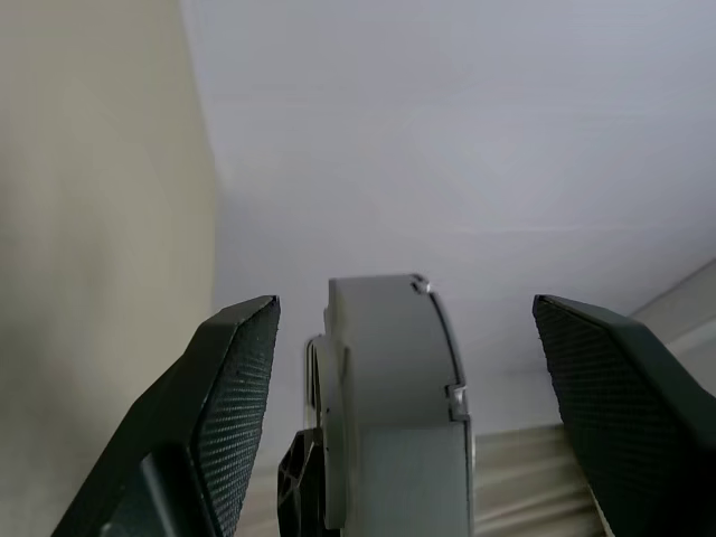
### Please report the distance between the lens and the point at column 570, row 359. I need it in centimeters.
Approximately 9.0 cm.

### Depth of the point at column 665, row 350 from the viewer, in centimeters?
Somewhere near 7.1 cm.

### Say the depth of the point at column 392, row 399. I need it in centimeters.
That's 9.0 cm.

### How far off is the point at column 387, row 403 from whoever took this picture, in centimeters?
Roughly 9.0 cm from the viewpoint.

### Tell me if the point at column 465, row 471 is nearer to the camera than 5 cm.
no

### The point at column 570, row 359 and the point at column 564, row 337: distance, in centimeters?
About 0.5 cm, straight-line.

